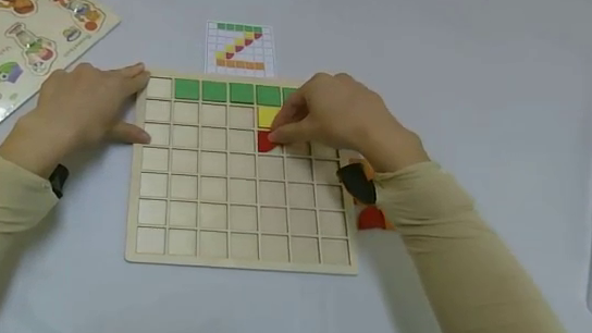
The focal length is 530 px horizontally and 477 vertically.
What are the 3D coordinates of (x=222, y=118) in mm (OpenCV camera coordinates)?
(-75, -56, 551)

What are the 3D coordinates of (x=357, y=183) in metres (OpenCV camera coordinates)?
(0.055, 0.017, 0.533)

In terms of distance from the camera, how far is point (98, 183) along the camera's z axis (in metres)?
0.483

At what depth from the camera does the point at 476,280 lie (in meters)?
0.416

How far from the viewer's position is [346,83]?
505 millimetres

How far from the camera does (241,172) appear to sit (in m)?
0.535

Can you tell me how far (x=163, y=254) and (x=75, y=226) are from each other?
3.43 inches

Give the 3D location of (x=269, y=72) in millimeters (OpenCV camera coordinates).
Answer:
(-28, -117, 596)

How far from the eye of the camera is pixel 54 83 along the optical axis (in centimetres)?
42.8

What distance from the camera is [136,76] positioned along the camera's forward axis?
51.8 centimetres

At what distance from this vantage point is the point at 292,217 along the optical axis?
53.8cm

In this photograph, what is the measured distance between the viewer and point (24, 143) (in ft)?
1.216

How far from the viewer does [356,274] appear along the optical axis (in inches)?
21.68

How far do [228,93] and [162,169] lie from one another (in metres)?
0.122
